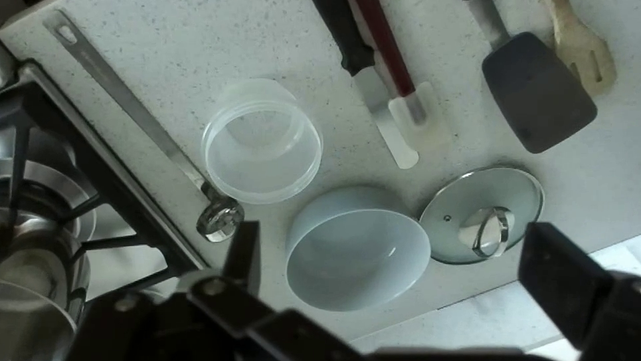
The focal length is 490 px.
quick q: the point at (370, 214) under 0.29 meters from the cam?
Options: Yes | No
No

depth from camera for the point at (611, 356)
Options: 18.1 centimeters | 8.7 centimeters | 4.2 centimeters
8.7 centimeters

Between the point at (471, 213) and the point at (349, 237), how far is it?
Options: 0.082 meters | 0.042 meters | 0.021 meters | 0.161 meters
0.161 meters

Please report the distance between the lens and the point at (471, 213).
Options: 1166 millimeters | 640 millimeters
640 millimeters

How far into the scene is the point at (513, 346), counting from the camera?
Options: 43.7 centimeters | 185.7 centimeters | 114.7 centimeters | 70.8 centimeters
70.8 centimeters

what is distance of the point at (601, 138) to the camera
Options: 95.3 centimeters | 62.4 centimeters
62.4 centimeters

